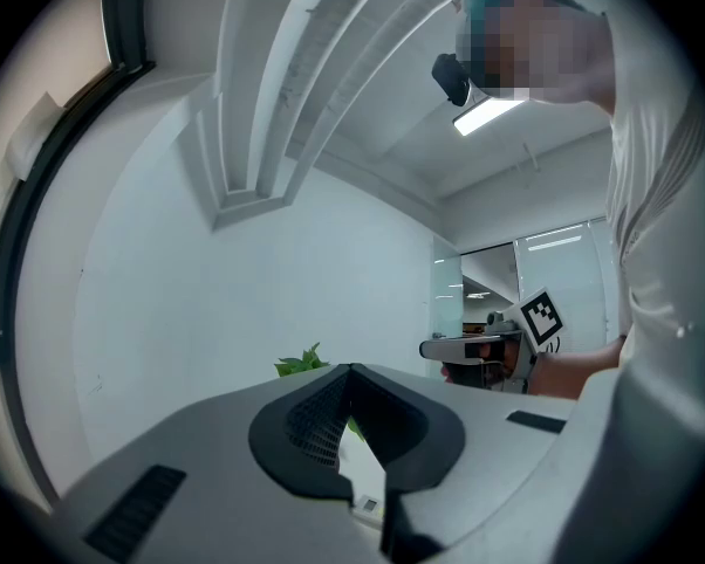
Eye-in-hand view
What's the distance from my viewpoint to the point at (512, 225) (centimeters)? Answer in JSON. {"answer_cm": 199.5}
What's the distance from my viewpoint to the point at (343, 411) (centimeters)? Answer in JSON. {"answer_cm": 9.3}
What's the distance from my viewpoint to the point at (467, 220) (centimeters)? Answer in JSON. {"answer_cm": 261.9}
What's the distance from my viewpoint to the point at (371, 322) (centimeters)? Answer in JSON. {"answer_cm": 164.4}
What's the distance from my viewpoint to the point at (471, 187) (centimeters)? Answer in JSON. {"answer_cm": 254.8}
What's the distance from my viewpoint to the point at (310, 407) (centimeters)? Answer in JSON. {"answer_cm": 6.7}
